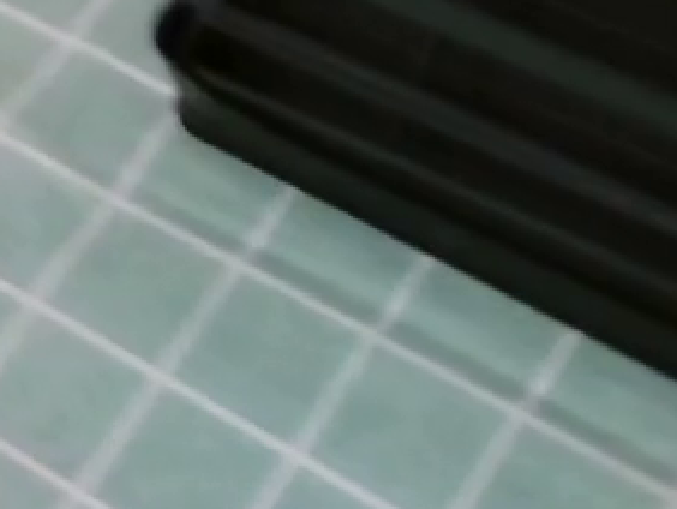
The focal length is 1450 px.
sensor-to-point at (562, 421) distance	15.9 inches
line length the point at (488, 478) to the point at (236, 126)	5.4 inches
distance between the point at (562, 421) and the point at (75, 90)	7.9 inches
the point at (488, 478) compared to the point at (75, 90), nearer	The point at (488, 478)
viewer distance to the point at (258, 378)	16.9 inches
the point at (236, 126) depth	17.8 inches
